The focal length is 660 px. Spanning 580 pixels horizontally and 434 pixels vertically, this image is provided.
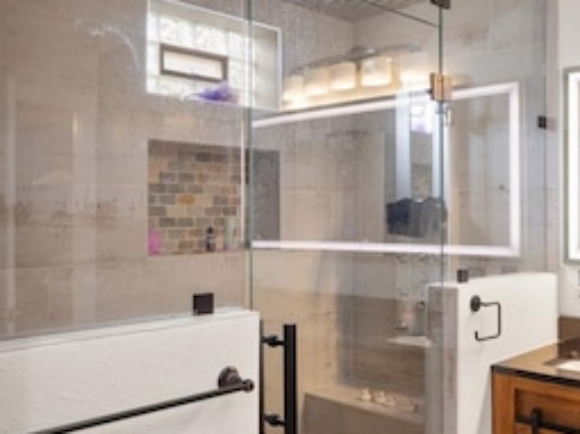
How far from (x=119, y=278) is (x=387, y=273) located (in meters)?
1.17

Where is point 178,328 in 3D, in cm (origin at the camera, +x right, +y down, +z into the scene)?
(-24, 24, 143)

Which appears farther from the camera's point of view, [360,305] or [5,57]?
[360,305]

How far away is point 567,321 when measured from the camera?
280cm

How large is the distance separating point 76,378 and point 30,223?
33cm

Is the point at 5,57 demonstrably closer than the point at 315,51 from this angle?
Yes

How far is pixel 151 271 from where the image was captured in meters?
1.49

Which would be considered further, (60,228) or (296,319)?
(296,319)

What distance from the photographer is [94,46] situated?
1.45 m

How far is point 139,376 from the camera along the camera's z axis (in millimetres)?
1335

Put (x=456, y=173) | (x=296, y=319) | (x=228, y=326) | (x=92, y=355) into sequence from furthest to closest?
(x=456, y=173)
(x=296, y=319)
(x=228, y=326)
(x=92, y=355)

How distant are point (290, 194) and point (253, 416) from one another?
73cm

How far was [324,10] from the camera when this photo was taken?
214cm

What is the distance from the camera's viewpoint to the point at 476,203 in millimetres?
2566

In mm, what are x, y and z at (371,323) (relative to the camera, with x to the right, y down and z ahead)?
(292, 387, 2369)

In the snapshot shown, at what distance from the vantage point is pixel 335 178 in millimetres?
2218

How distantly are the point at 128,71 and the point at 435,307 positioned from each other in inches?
54.7

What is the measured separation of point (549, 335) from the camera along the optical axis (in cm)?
275

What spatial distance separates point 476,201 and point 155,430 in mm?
1643

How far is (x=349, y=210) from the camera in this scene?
226cm

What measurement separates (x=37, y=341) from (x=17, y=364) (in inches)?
3.1

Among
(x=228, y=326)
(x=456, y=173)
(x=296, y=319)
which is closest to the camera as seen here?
(x=228, y=326)

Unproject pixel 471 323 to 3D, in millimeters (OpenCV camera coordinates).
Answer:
(645, 383, 2351)
